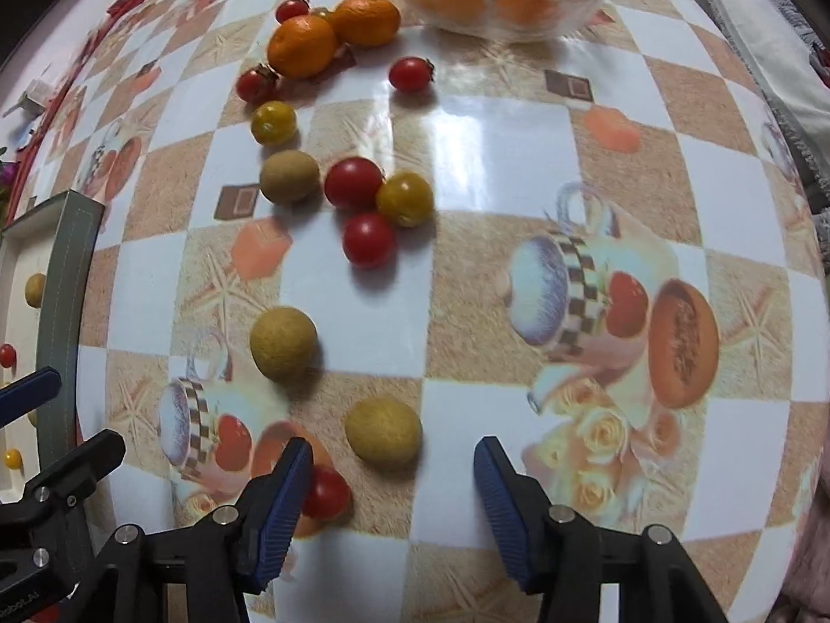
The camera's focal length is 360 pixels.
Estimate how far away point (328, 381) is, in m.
0.140
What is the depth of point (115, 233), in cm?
17.1
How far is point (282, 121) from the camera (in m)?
0.133
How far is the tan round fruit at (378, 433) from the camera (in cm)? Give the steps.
Physical span ≈ 2.6 cm
Edges: (345, 433), (421, 433)
Span in pixels = 421 − 345 = 76 px
Distance from the camera = focal length × physical span ÷ span in pixels = 360 × 2.6 ÷ 76 = 12.3 cm
